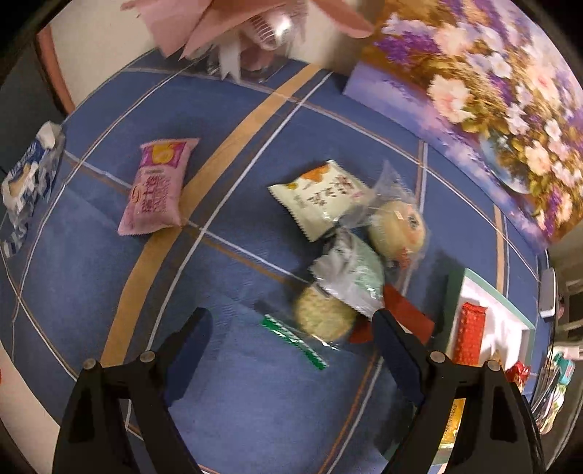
Question: How distant is the spot at x=200, y=422 from the pale green pack near x=351, y=271?
Answer: about 17.6 cm

Question: The round cracker pack near x=322, y=315 to the pink pack near x=156, y=187, how far?
Answer: about 17.1 cm

Question: Estimate the real-world distance between the cream pack near x=320, y=198 and the spot at x=110, y=348.
Answer: about 24.1 cm

Question: Quick one: depth of the pale green pack near x=351, y=271?
Answer: about 14.7 cm

Question: Depth estimate for the spot at x=379, y=186, please.
Answer: about 18.1 cm

